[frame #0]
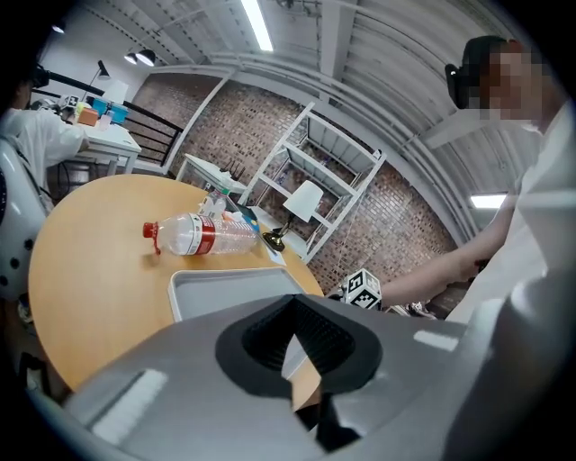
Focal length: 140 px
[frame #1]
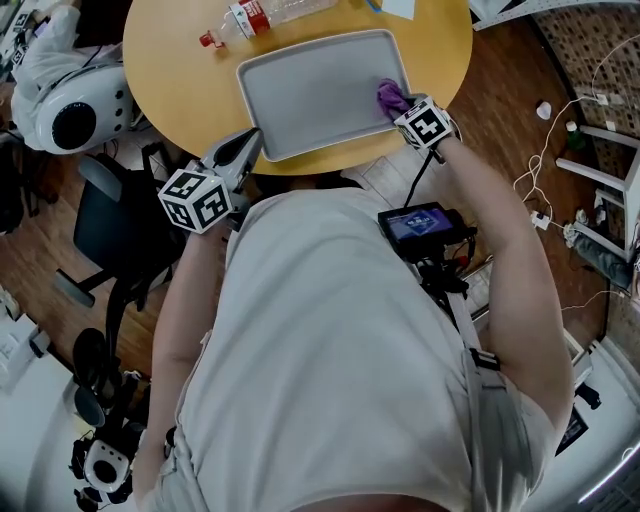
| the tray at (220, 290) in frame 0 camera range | 0.3 metres |
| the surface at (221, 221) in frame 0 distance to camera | 0.4 metres |
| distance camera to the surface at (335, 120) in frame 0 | 1.7 metres |
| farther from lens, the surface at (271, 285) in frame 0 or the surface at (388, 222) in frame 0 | the surface at (388, 222) in frame 0 |
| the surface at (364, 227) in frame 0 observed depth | 1.9 metres |
